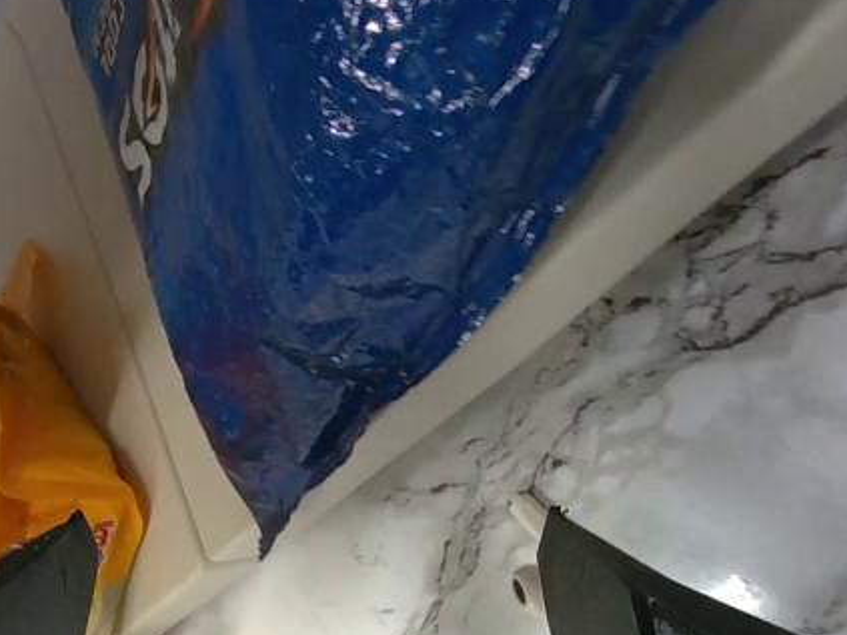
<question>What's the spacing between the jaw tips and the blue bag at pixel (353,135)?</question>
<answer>My estimate: 74mm.</answer>
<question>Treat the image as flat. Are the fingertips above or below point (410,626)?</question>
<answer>The fingertips appear above point (410,626) in the image.</answer>
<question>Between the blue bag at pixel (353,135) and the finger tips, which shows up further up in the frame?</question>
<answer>In the frame, the blue bag at pixel (353,135) appears further up.</answer>
